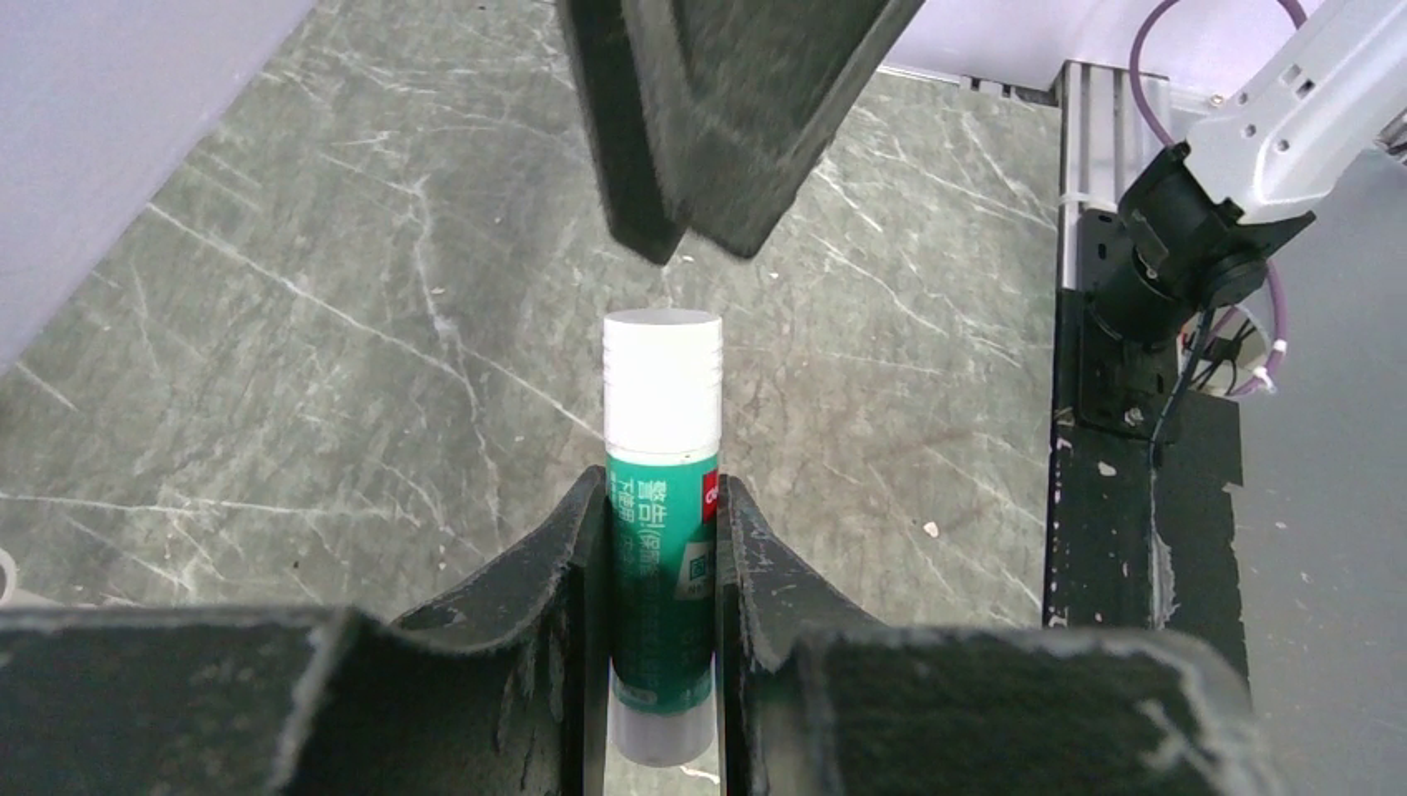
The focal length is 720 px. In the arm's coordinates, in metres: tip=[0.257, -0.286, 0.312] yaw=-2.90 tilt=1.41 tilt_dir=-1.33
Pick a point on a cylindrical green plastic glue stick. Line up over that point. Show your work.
Cylindrical green plastic glue stick: pixel (661, 347)
Where the gripper would land: (672, 486)
Error right in the picture: about 0.000 m
Error up in the picture: about 0.002 m
Picture right, in the arm's axes = (cos(yaw), sin(yaw)) = (cos(-2.90), sin(-2.90)) = (-0.971, -0.239)
Picture up, in the arm's axes = (-sin(yaw), cos(yaw)) = (0.239, -0.971)
Move = error right * picture right + error up * picture up = 0.000 * (-0.971, -0.239) + 0.002 * (0.239, -0.971) = (0.000, -0.002) m
New position = tip + move = (0.257, -0.286) + (0.000, -0.002) = (0.257, -0.288) m
Distance to move = sqrt(0.000^2 + (-0.002)^2) = 0.002 m
Lined up already (within 0.02 m)? 0.002 < 0.02, so yes
